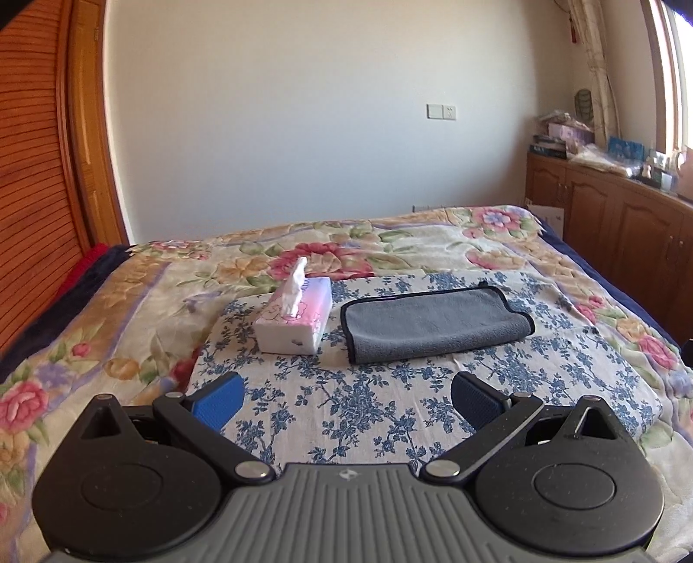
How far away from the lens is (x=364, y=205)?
1748mm

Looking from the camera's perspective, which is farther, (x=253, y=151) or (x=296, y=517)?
(x=253, y=151)

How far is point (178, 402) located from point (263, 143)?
5.636 feet

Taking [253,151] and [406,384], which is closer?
[406,384]

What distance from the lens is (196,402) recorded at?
98 millimetres

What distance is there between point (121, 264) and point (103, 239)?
38.90 inches

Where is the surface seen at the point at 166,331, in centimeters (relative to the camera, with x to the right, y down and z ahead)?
(-36.1, 6.2, 56.3)

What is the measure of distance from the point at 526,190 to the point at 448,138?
2.007ft

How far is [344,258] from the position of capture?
82.6cm

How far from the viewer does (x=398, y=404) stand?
1.212 ft

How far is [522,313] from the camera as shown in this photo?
0.469 meters

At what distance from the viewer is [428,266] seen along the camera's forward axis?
29.85 inches

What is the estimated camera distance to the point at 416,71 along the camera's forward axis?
1382 mm

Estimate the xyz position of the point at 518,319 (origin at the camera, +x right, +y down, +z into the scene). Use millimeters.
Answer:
(259, 30, 449)

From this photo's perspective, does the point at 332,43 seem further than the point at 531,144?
No

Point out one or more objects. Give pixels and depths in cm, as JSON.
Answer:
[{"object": "blue-flowered cloth", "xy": [368, 402], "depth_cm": 37.3}, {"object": "tissue box", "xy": [296, 322], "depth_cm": 44.1}]

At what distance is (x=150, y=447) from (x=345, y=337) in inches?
17.41

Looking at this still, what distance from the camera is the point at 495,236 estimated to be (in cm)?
92.3
